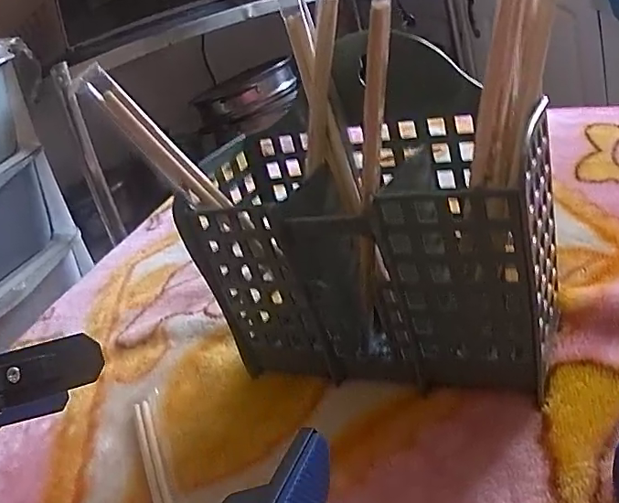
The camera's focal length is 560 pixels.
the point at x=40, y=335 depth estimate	48.9 cm.
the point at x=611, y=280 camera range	28.8 cm.
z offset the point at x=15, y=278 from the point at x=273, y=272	54.3 cm.
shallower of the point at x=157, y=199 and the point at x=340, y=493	The point at x=340, y=493.
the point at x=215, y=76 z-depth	142.7 cm.
